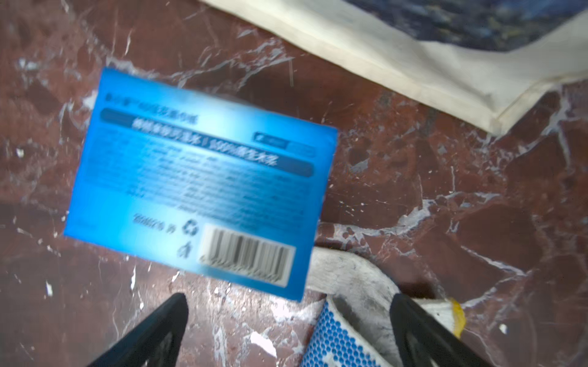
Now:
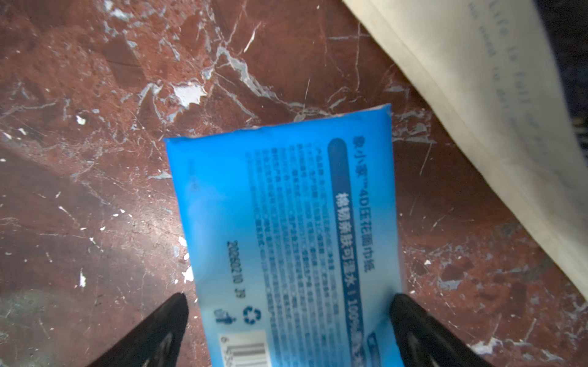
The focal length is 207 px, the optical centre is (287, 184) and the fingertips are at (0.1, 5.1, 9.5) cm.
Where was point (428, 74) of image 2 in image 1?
[257, 10]
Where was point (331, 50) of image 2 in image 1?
[187, 27]
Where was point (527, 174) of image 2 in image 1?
[369, 49]
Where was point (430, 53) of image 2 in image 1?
out of view
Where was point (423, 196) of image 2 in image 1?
[302, 102]
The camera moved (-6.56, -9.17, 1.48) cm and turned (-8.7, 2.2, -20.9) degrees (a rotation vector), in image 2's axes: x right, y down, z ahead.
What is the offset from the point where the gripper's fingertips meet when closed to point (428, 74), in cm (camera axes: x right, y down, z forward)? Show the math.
Match in image 1: (257, 10)
Lens distortion: small
Corrected for the turn = (257, 10) rotated by (8.7, -2.2, 20.9) degrees = (324, -52)
Disparity in y = -52 - 74 = -126 px
Pixels from centre = -52 - 184 = -236 px
Depth = (focal length * move down - pixels from centre * move ahead) / disparity = (207 * (-9.17) - (-236) * 1.48) / (-126) = (-1898.19 - (-349.28)) / (-126) = -1548.91 / (-126) = 12.3 cm
Right of the camera ~ 8.5 cm
Down from the camera ~ -6.1 cm
From the fingertips = (right, down, depth) - fingertips = (8.5, -6.1, 12.3) - (0.1, 5.1, 9.5) = (8.4, -11.2, 2.8) cm
Would closing now pinch that exact spot? no
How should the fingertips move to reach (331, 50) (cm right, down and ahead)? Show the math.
Match in image 1: (187, 27)
Lens distortion: small
Corrected for the turn = (187, 27) rotated by (8.7, -2.2, 20.9) degrees = (241, -66)
Disparity in y = -66 - 50 = -116 px
Pixels from centre = -66 - 184 = -250 px
Depth = (focal length * move down - pixels from centre * move ahead) / disparity = (207 * (-9.17) - (-250) * 1.48) / (-116) = (-1898.19 - (-370)) / (-116) = -1528.19 / (-116) = 13.2 cm
Right of the camera ~ 2.8 cm
Down from the camera ~ -8.0 cm
From the fingertips = (right, down, depth) - fingertips = (2.8, -8.0, 13.2) - (0.1, 5.1, 9.5) = (2.7, -13.1, 3.7) cm
Would closing now pinch that exact spot? no
